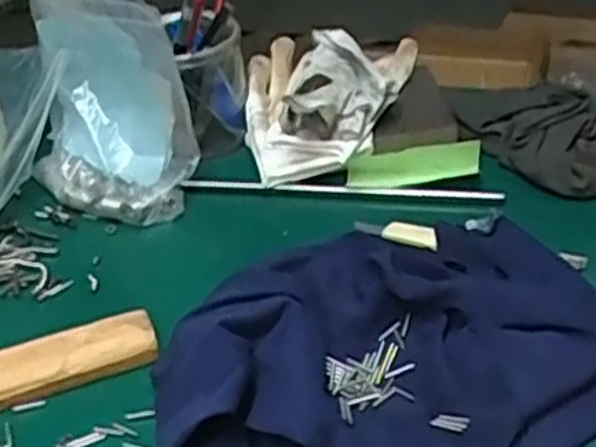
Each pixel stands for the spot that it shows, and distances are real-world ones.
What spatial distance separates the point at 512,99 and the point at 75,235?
1.122 feet

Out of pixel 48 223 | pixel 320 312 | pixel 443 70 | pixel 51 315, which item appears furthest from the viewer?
pixel 443 70

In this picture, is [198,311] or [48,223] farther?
[48,223]

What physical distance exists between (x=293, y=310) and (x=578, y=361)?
151 mm

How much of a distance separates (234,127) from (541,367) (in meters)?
0.320

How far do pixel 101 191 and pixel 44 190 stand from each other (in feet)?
0.173

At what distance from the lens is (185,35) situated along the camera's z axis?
577 millimetres

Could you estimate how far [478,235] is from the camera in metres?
0.525

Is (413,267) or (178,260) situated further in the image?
(178,260)

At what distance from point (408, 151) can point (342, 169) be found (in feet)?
0.162

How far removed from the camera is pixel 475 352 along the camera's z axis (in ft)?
1.391

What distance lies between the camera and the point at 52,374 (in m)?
0.462

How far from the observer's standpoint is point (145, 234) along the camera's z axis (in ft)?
1.896

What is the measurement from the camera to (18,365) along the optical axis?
0.467 metres

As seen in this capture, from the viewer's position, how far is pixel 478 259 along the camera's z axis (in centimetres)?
50.6

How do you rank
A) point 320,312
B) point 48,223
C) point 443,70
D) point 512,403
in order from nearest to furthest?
point 512,403
point 320,312
point 48,223
point 443,70

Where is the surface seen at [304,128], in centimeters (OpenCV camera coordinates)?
(0.5, -7.1, 61.8)

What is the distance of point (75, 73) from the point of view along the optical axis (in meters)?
0.620

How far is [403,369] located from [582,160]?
0.230m

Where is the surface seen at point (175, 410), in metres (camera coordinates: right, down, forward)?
(-0.059, 0.090, 0.398)

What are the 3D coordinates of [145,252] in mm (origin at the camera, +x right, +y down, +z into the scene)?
(-104, 20, 565)

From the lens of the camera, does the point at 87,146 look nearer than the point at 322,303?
No

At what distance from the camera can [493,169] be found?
1.959 ft
